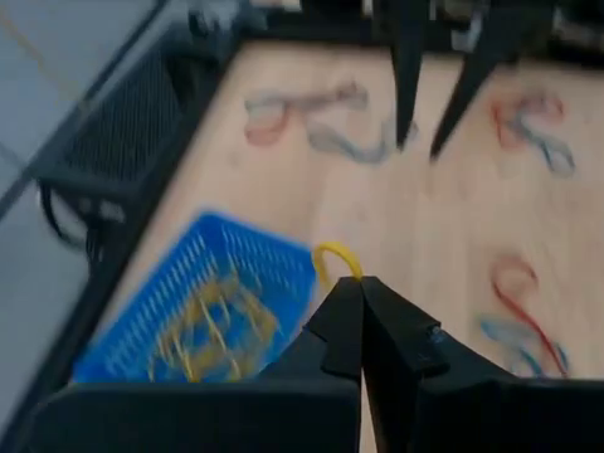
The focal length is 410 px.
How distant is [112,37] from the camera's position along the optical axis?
220.7 centimetres

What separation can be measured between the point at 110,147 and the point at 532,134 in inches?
31.05

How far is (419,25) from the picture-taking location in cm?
19.9

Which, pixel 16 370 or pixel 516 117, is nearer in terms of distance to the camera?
pixel 516 117

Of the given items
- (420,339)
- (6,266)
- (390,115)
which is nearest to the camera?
(420,339)

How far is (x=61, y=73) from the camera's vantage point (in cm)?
205.0

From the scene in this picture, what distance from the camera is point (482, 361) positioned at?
2.40 inches

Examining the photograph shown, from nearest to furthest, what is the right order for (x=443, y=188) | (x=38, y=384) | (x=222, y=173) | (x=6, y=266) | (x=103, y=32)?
(x=38, y=384) → (x=443, y=188) → (x=222, y=173) → (x=6, y=266) → (x=103, y=32)

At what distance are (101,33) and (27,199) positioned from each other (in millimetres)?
1142

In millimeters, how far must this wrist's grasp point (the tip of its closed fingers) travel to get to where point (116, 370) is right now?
249

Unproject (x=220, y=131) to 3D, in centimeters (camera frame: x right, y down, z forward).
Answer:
(-9.2, -10.8, 47.2)

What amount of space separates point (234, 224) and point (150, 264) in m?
0.105

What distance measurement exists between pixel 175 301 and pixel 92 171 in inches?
24.46

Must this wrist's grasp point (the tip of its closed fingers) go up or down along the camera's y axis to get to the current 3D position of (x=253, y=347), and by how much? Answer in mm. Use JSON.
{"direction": "down", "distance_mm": 74}

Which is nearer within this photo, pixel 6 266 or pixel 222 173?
pixel 222 173

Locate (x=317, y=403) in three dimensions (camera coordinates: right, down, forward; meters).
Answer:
(0.001, 0.015, 0.034)

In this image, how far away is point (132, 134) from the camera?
890 millimetres

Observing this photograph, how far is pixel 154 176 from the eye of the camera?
0.416 metres

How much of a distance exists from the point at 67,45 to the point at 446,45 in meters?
2.303

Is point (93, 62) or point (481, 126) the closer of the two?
point (481, 126)

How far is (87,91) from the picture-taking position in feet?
6.410

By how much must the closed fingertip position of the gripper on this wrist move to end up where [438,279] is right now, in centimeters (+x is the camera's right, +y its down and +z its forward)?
(10.2, 2.6, 23.7)

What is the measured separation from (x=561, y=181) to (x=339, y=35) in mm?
333

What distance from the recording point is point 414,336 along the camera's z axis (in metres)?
0.070

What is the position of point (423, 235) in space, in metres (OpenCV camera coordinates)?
(0.113, 0.009, 0.372)

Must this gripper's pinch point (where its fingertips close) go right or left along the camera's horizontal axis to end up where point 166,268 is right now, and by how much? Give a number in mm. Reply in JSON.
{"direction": "left", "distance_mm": 117}

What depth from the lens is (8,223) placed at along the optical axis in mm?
1522
